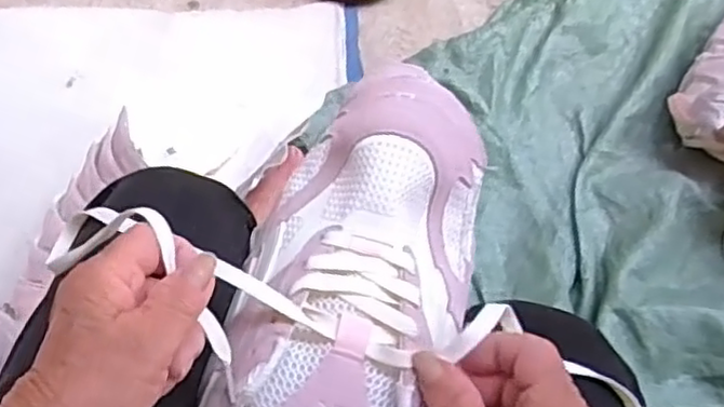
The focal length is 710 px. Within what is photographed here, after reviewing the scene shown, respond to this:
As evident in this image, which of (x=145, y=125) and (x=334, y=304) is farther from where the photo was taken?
(x=145, y=125)

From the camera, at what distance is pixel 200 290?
30.6 centimetres

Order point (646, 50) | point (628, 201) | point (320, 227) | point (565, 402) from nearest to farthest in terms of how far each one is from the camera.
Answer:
point (565, 402)
point (320, 227)
point (628, 201)
point (646, 50)

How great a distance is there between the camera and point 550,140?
0.906 metres

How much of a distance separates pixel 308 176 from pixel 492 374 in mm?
142

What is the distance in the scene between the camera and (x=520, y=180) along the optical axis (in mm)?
879

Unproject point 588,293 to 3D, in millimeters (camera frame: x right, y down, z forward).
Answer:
(233, 94, 825)

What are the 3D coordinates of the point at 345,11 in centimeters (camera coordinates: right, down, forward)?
(-2.5, -25.3, 93.1)

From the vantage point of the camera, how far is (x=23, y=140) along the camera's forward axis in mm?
800

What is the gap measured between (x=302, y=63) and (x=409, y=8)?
171mm

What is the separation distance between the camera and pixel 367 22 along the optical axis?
93.4cm

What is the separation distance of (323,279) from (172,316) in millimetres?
96

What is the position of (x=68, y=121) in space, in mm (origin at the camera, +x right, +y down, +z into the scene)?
(-363, -102, 824)

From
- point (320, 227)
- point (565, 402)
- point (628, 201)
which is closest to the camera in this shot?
point (565, 402)

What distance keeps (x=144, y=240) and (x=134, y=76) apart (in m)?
0.611

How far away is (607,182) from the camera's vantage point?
0.876 metres

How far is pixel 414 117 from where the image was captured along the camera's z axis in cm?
39.4

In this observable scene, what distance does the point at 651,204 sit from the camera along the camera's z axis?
33.62 inches

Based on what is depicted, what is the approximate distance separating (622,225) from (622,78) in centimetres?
19.8

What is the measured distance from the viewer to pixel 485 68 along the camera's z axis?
0.904 metres

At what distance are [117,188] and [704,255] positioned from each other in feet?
2.310

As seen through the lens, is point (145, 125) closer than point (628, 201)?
Yes

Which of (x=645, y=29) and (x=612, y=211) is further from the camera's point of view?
(x=645, y=29)
